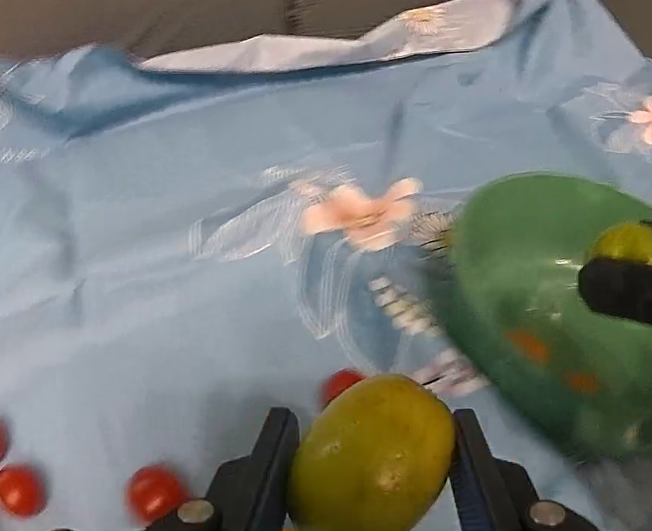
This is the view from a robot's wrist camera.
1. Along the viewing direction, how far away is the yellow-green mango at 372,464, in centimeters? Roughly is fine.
The depth is 9 cm.
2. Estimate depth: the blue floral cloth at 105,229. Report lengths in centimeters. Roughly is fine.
That's 34 cm.
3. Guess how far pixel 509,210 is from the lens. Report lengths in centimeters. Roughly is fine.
Looks like 31 cm.
